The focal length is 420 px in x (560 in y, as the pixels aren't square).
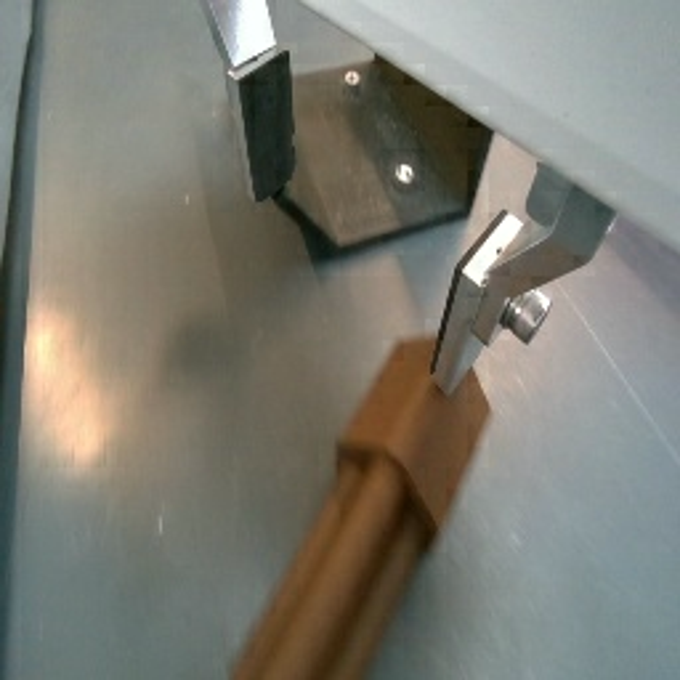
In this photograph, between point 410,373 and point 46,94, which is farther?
point 46,94

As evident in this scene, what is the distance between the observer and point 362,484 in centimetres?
12.4

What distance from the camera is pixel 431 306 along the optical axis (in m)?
0.193

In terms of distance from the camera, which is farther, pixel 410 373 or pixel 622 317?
pixel 622 317

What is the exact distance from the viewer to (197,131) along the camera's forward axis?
0.810 feet

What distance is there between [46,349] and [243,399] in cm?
8.7

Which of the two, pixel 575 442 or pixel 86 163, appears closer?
pixel 575 442

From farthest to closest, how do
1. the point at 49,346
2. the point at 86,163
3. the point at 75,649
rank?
the point at 86,163
the point at 49,346
the point at 75,649

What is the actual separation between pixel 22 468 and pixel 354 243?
0.152 meters

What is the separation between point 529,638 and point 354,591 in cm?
6.5

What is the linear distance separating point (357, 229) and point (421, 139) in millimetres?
67

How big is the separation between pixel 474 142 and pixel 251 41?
0.110 meters

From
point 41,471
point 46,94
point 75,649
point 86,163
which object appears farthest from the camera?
point 46,94

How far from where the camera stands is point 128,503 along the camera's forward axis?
14.7cm

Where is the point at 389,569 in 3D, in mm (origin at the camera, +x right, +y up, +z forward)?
(17, -51, 123)

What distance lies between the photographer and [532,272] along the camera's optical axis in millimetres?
97

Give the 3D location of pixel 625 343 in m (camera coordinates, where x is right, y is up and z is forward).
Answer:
(0.134, -0.001, 0.188)

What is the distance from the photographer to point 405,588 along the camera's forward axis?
0.138m

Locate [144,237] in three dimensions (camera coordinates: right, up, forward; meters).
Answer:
(-0.094, 0.038, 0.206)

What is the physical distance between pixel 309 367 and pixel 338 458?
4.3 centimetres

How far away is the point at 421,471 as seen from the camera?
4.81 inches

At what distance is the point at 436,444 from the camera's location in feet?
0.416

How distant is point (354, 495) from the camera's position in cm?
12.5
